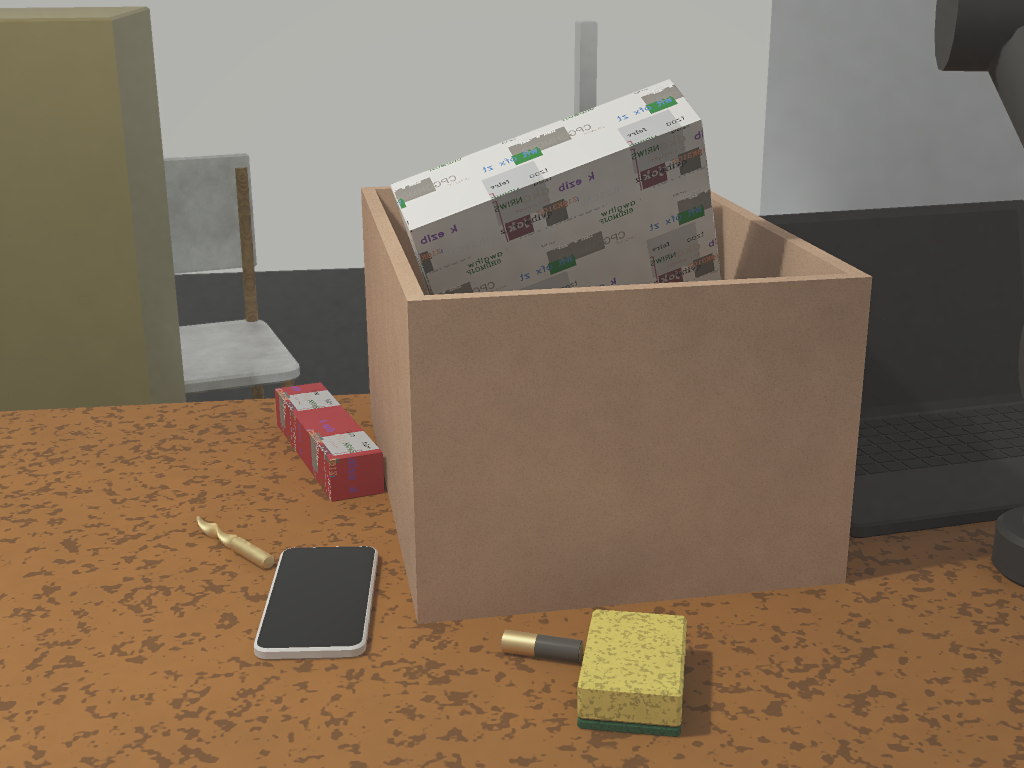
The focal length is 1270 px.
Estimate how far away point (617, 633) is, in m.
0.769
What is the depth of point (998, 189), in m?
4.742
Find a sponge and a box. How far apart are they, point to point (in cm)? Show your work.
Sponge: pixel (633, 673), depth ≈ 72.6 cm
Box: pixel (329, 442), depth ≈ 104.9 cm
Offset across the image ≈ 24.9 cm
Depth offset = 104.9 - 72.6 = 32.3 cm
Total distance = √(offset across the image² + depth offset²) = √(24.9² + 32.3²) = 40.8 cm
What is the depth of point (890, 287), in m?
1.176
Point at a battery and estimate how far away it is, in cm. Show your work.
Pixel: (542, 646)
Opposite edges: (501, 640), (582, 652)
Apparent size = √((582 - 501)² + (652 - 640)²) = 82 px
True size ≈ 5.2 cm
Distance = focal length · true size / apparent size = 1270 · 5.2 / 82 = 80.5 cm
